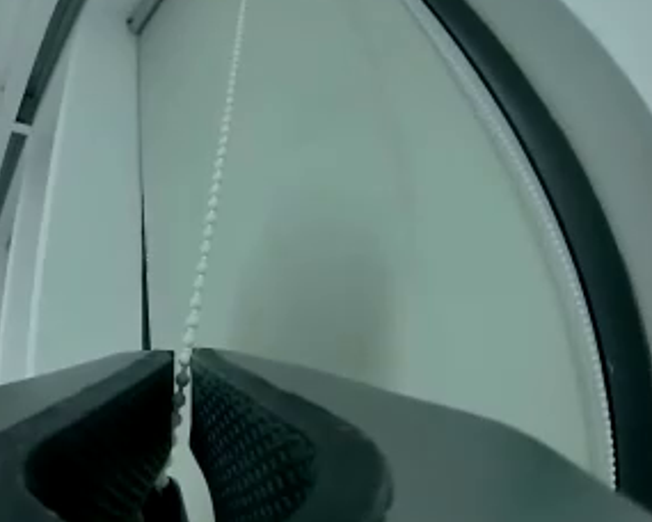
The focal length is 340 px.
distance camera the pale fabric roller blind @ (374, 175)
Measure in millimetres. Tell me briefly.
Estimated at 422 mm.
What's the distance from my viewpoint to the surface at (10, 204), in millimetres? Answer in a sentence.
It's 1811 mm away.
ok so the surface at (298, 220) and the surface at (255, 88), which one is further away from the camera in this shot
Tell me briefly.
The surface at (255, 88), by depth.
